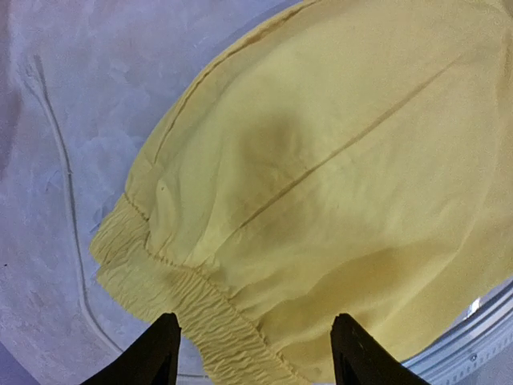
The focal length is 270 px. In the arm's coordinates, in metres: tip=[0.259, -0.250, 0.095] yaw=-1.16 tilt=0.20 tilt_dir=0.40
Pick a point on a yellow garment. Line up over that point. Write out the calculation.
Yellow garment: pixel (326, 176)
Where the gripper would land: (255, 265)
Gap right in the image ≈ 0.036 m
Gap up in the image ≈ 0.048 m
Image right, in the arm's axes = (cos(yaw), sin(yaw)) = (cos(-1.16), sin(-1.16)) = (0.399, -0.917)
Image up, in the arm's axes = (-sin(yaw), cos(yaw)) = (0.917, 0.399)
Move = gap right · image right + gap up · image up = 0.036 · (0.399, -0.917) + 0.048 · (0.917, 0.399) = (0.058, -0.014) m
Target = tip + move = (0.259, -0.250) + (0.058, -0.014) = (0.317, -0.264) m
Distance to move = √(0.058² + (-0.014)²) = 0.060 m
Already lined up (within 0.02 m)? 0.060 ≥ 0.02, so no
